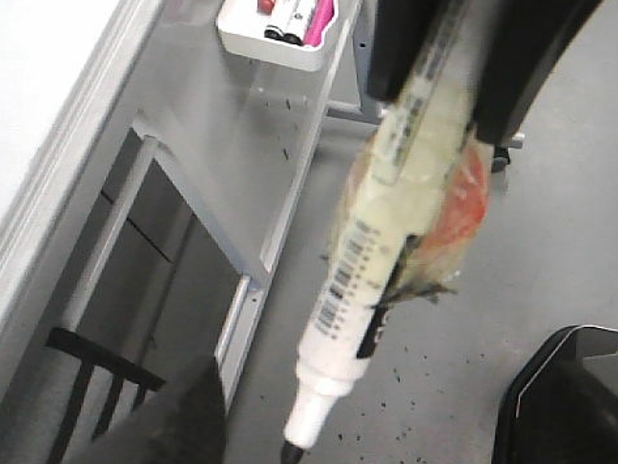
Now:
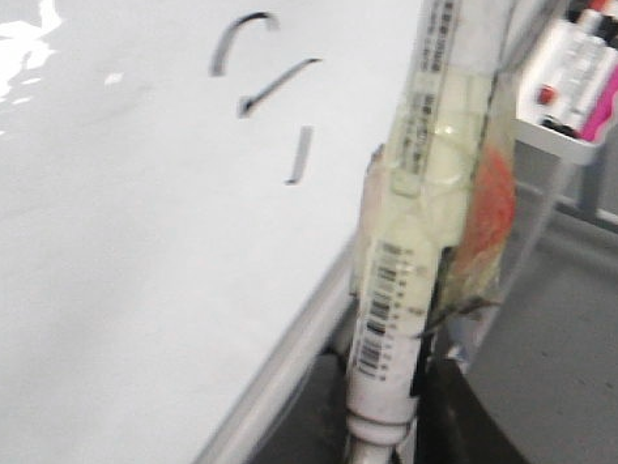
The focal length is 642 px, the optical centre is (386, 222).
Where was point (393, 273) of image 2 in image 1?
moved
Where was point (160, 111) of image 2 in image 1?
out of view
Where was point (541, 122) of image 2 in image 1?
[263, 33]
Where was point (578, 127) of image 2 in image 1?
[301, 33]
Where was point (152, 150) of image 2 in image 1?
out of view
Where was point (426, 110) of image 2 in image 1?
moved
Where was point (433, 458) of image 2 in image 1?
on the gripper
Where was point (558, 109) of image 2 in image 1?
[279, 16]
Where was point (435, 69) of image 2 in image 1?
moved
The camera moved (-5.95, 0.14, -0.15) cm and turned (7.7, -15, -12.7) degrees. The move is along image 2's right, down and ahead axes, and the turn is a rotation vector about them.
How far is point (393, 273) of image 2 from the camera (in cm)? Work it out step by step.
Match in image 1: it moved, so can't triangulate
Estimated depth ~ 9.9 cm
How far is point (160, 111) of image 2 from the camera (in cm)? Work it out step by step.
Match in image 1: out of view, so can't triangulate
Estimated depth ~ 25.9 cm
